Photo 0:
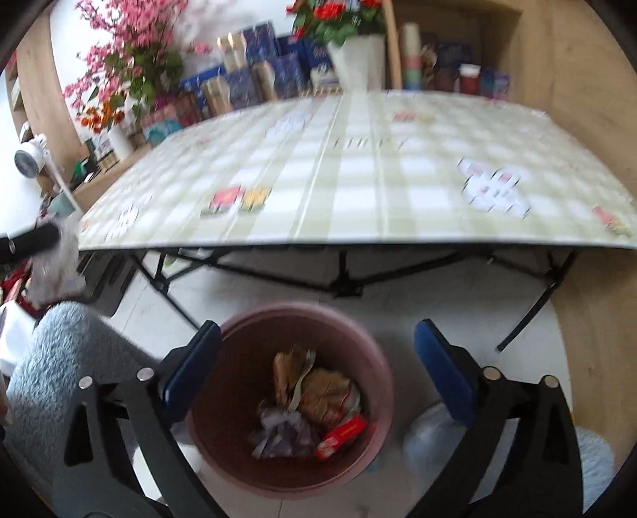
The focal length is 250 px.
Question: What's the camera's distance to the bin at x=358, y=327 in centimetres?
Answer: 28.9 centimeters

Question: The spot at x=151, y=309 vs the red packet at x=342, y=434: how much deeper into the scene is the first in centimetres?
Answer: 49.5 centimeters

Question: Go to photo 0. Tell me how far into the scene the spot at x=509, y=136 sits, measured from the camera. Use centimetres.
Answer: 27.6 centimeters

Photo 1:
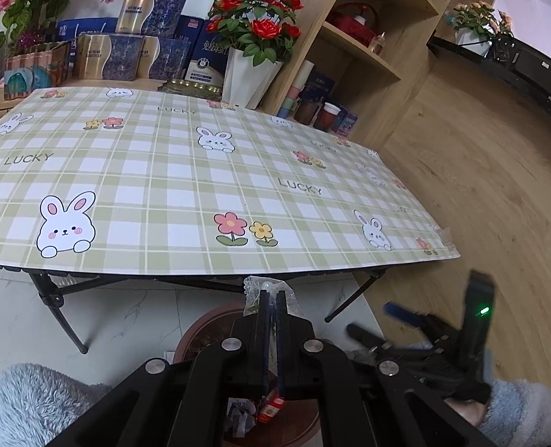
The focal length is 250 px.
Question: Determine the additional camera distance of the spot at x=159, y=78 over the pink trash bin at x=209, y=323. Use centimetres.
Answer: 34.2 centimeters

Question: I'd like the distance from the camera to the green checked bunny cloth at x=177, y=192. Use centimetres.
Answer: 29.6 centimeters

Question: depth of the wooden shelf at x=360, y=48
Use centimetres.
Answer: 62.5 centimeters

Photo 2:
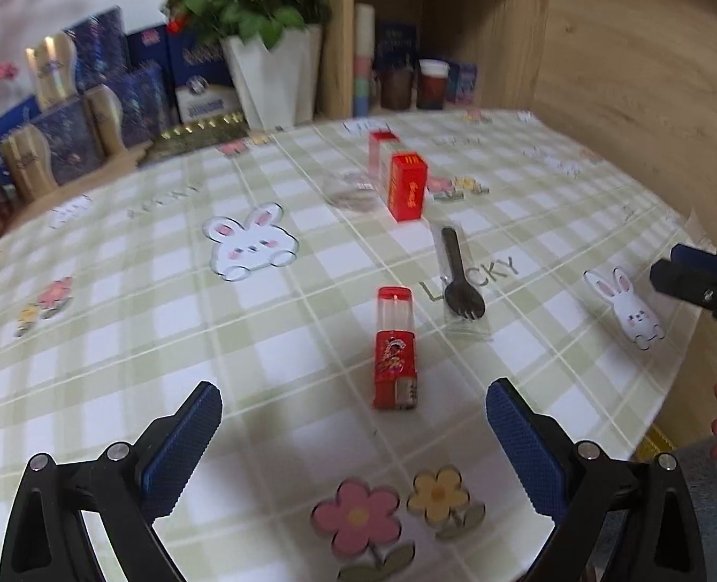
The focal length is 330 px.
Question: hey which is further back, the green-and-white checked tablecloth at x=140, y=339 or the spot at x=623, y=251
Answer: The spot at x=623, y=251

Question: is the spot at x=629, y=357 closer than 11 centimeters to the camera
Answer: No

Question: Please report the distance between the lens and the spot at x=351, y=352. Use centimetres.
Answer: 19.3 centimeters

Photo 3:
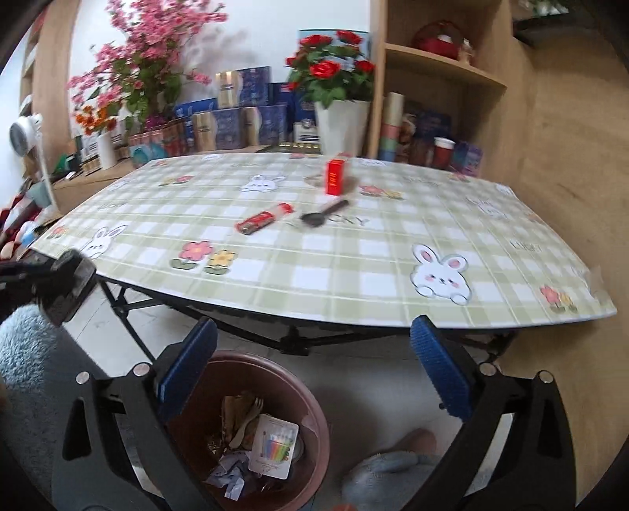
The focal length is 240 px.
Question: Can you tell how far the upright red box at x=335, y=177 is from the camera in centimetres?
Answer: 38.0 centimeters

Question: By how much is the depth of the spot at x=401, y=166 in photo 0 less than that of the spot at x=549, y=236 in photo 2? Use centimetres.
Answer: 5.3 centimeters

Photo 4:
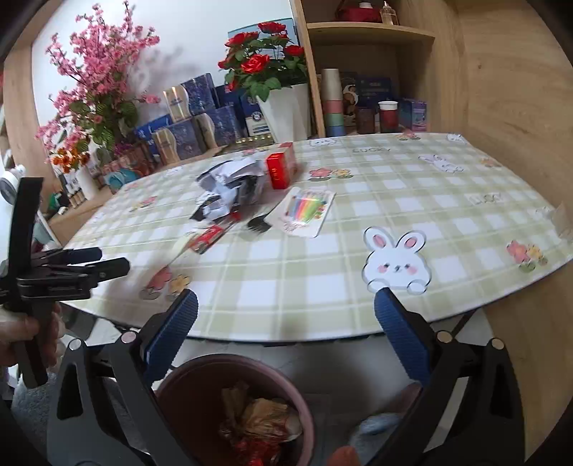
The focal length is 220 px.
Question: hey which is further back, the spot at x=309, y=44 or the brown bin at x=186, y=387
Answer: The spot at x=309, y=44

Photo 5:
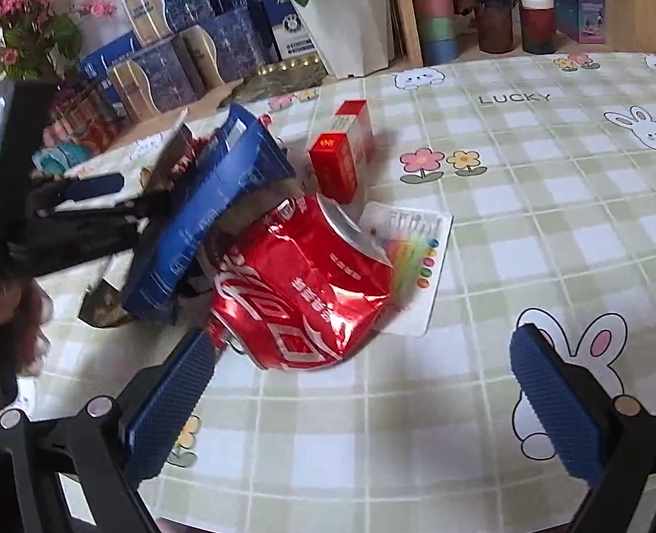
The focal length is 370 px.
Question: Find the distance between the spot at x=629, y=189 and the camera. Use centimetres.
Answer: 23.0 centimeters

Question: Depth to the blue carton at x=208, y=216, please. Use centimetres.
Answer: 20.0 centimeters

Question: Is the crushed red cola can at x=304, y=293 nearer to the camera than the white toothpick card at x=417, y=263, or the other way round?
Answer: The crushed red cola can

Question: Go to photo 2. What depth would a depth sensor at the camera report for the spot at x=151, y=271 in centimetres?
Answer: 23.6 centimeters

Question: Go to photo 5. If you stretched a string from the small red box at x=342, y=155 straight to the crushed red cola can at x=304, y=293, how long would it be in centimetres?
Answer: 12.8 centimeters

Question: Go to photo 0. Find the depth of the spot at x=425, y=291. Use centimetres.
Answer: 67.3 centimeters

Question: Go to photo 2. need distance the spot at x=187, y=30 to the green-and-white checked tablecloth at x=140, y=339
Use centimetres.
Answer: 52.0 centimeters

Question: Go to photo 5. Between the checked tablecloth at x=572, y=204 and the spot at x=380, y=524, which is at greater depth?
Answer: The checked tablecloth at x=572, y=204

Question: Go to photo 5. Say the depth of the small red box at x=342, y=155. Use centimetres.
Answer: 28.5 centimeters

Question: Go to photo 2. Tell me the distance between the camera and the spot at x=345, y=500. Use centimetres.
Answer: 13.4 centimeters

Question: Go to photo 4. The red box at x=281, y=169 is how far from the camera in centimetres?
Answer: 34.5 centimeters

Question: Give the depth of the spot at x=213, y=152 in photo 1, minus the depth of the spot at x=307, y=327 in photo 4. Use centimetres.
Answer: 23.3 centimeters

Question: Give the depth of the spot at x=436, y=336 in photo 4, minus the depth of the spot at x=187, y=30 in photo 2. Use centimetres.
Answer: -30.1 centimeters

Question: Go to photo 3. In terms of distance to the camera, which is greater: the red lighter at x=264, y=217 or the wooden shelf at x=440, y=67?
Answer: The wooden shelf

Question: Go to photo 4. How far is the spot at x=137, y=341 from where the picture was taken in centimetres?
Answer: 6.1 centimeters

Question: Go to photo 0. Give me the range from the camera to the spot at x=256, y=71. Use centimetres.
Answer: 69.7 centimeters

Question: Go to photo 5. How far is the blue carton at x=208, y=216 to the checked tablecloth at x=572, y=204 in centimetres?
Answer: 26.4 centimeters

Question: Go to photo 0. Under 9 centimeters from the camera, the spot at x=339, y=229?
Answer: No

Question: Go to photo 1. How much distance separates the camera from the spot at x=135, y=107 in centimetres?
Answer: 42.3 centimeters

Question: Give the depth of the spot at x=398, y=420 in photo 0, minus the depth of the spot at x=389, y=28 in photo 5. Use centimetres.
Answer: -7.8 centimeters

